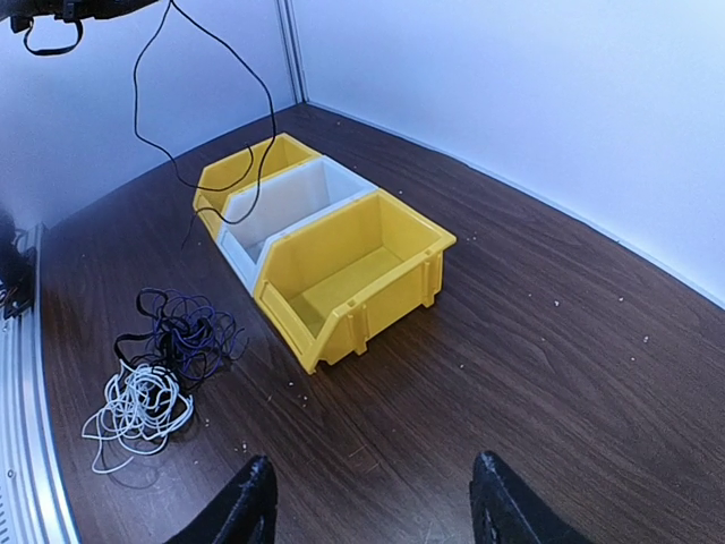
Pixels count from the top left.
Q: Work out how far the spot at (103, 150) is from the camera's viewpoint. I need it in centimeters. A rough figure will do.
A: 68
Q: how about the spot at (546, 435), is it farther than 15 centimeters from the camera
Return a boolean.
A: True
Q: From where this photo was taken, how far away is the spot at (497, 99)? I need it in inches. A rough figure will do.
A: 21
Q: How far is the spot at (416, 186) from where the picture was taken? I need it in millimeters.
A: 572
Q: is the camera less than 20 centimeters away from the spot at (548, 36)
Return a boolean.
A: False
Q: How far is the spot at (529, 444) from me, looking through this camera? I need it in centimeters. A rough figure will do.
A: 28
